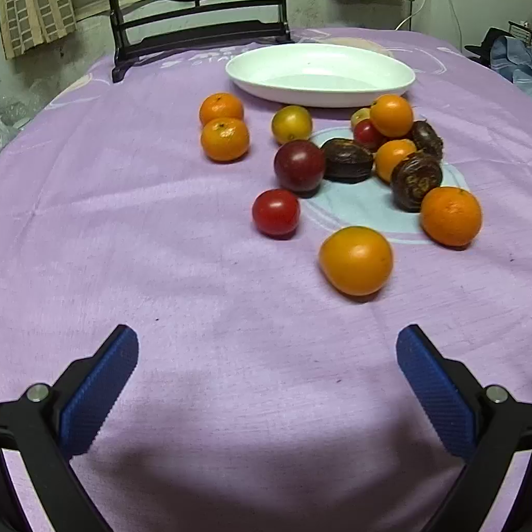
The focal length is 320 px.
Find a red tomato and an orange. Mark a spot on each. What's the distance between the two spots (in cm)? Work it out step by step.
Red tomato: pixel (275, 212), depth ≈ 19.3 cm
Orange: pixel (451, 212), depth ≈ 17.4 cm
Gap across the image ≈ 10.9 cm
Depth gap = 19.3 − 17.4 = 1.9 cm
Total distance = √(gap across the image² + depth gap²) = √(10.9² + 1.9²) = 11.1 cm
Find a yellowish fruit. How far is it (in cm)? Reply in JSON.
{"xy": [292, 121], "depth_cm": 26.5}
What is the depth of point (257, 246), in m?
0.20
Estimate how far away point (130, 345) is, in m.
0.10
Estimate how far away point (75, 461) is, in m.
0.10
